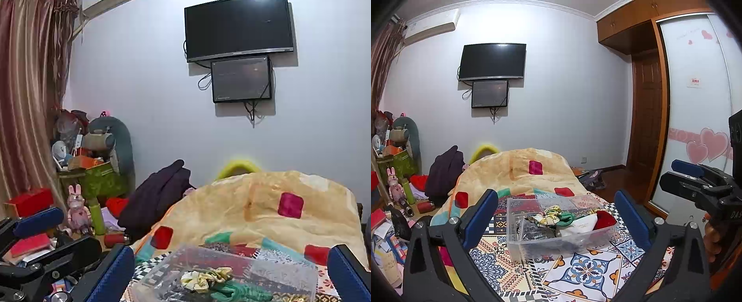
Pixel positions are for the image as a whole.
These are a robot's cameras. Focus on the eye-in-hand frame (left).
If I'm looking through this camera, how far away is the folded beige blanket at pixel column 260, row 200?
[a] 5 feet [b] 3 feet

b

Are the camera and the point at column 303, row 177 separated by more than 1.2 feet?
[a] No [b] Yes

b

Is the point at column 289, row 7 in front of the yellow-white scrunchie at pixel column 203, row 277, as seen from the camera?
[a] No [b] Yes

a

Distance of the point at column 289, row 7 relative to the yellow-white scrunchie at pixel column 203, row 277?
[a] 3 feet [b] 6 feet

b

